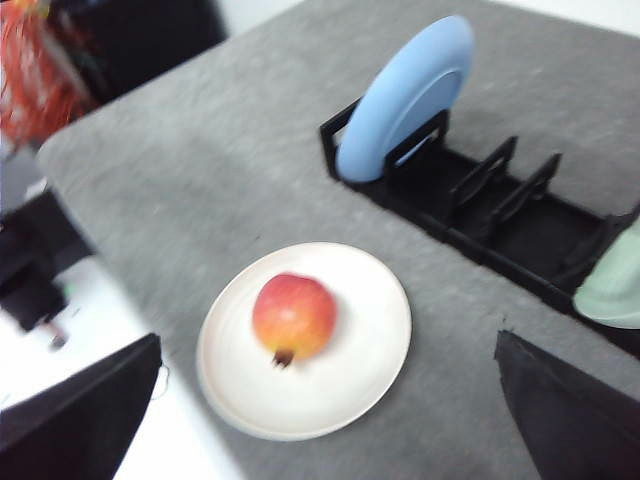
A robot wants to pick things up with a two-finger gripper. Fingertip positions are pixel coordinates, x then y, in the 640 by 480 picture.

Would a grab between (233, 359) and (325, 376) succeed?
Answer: No

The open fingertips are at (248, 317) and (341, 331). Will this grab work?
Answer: Yes

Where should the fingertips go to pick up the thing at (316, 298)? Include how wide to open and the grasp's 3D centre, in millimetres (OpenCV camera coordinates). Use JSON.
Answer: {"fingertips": [[250, 341], [341, 299]], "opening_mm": 90, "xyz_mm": [-29, 74, 410]}

